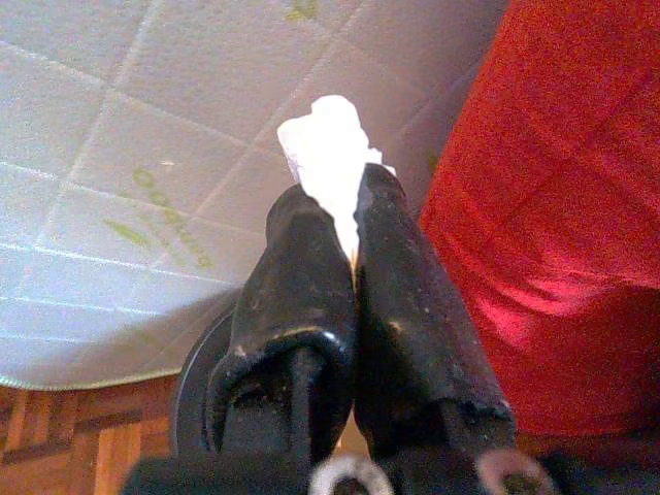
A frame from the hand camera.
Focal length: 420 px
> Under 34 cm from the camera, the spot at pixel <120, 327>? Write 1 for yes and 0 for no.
0
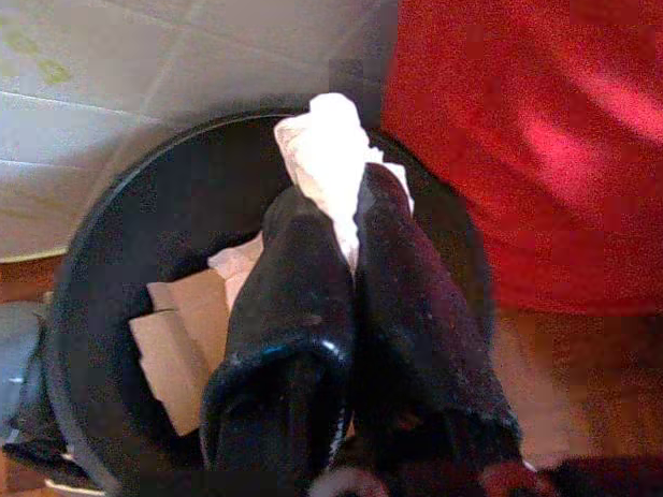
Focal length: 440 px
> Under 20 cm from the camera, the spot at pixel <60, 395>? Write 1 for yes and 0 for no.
0
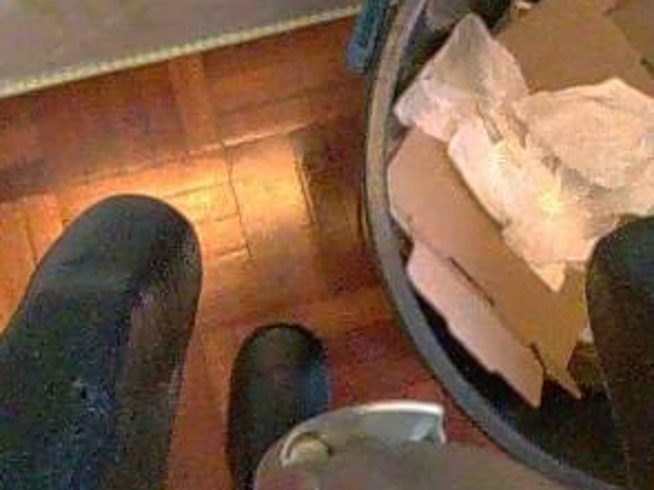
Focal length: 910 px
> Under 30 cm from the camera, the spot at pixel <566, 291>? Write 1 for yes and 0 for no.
0
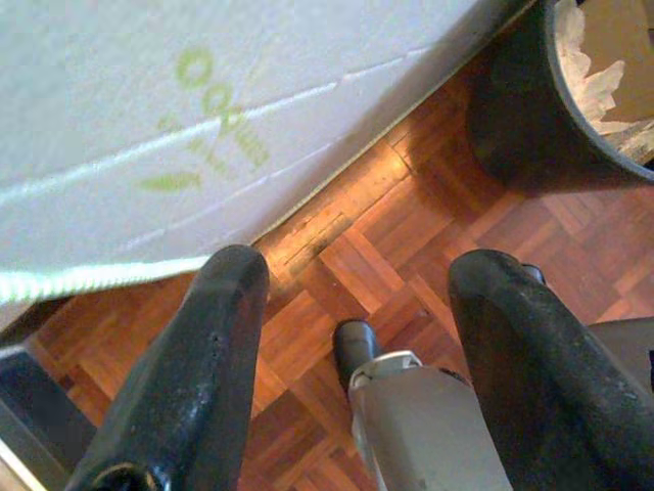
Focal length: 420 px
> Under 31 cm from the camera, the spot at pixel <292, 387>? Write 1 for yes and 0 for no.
0
